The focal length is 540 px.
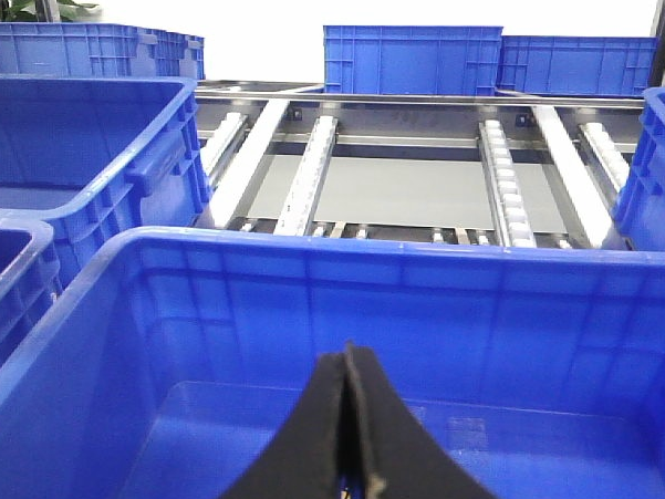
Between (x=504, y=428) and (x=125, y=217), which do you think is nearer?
(x=504, y=428)

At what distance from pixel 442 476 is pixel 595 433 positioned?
0.440 meters

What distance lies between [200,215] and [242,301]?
29.6cm

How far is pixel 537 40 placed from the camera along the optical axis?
5.378 feet

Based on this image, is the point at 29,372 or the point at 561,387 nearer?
the point at 29,372

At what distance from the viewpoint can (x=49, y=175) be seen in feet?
2.584

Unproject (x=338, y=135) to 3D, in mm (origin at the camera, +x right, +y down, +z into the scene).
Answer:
(11, -221, 1052)

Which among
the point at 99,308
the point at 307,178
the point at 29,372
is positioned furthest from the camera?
the point at 307,178

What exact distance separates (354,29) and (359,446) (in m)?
1.389

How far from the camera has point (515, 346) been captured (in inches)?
16.57

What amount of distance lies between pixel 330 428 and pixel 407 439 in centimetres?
1.2

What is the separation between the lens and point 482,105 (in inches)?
39.74

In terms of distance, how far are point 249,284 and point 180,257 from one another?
5.5cm

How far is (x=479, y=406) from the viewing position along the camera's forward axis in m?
0.467

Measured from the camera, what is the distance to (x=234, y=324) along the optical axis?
44.7 cm

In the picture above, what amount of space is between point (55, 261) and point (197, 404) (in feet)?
0.545

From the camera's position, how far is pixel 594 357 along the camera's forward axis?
419 millimetres

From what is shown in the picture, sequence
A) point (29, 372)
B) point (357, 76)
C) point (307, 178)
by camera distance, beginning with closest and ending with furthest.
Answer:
point (29, 372) < point (307, 178) < point (357, 76)

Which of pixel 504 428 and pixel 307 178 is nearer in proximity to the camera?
pixel 504 428

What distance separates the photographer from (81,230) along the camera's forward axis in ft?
1.487

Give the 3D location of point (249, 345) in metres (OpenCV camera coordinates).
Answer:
(-0.070, 0.081, 0.460)

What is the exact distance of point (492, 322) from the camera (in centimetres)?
40.9

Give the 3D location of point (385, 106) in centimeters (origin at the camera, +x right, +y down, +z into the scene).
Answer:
(10.0, -27.0, 102.7)
